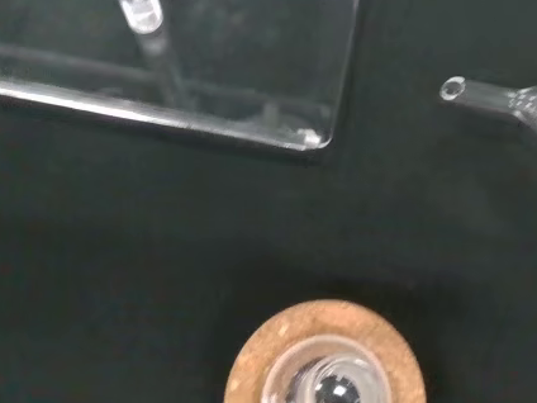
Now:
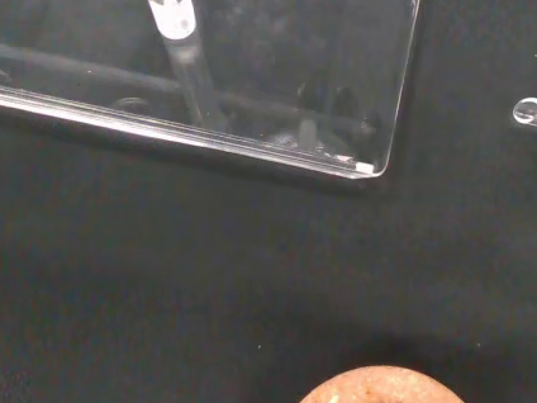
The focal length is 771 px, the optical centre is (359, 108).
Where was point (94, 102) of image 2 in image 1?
[75, 89]
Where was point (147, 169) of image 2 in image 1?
[123, 146]
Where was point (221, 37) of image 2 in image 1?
[185, 30]
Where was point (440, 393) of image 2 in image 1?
[373, 320]
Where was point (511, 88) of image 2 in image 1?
[441, 68]
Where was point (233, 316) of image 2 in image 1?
[200, 268]
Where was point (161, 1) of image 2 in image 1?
[130, 0]
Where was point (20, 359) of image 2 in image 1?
[17, 309]
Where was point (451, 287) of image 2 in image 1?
[388, 239]
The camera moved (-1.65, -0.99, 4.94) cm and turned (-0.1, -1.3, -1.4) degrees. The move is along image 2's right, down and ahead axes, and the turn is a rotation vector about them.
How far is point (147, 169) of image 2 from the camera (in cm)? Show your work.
Same point in image 1: (123, 146)
Lens distortion: small
With the camera's turn undone = (123, 146) rotated by (0.1, 1.3, 1.4) degrees = (141, 139)
Shift in y = 139 - 169 = -30 px
Pixels from centre = 139 - 108 = 31 px
Depth = (focal length * move down - pixels from centre * move ahead) / shift = (771 * (-0.99) - 31 * 4.94) / (-30) = (-763.29 - 153.14) / (-30) = -916.43 / (-30) = 30.5 cm
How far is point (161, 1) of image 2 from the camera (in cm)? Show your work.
Same point in image 1: (130, 0)
Lens distortion: small
With the camera's turn undone = (130, 0) rotated by (0.1, 1.3, 1.4) degrees = (152, -6)
Shift in x = 152 - 161 = -9 px, too small to triangulate
Estimated depth ≈ 30.0 cm
